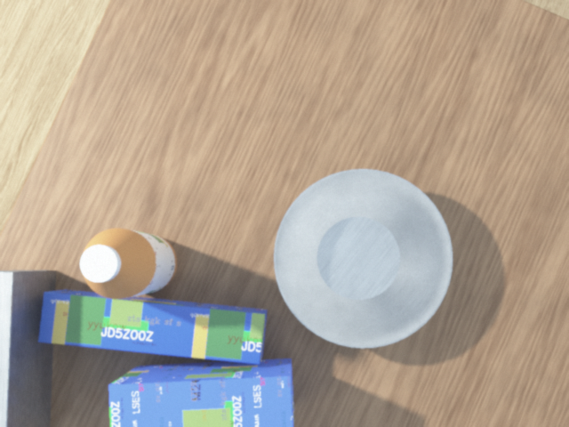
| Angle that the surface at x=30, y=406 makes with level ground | 90° |
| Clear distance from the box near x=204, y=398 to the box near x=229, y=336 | 0.4cm |
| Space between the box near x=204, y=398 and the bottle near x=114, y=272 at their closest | 7.7cm |
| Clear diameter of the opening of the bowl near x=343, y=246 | 17.6cm |
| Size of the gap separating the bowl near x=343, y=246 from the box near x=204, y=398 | 4.0cm |
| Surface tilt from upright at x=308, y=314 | 35° |
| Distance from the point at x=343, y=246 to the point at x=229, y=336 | 16.2cm |
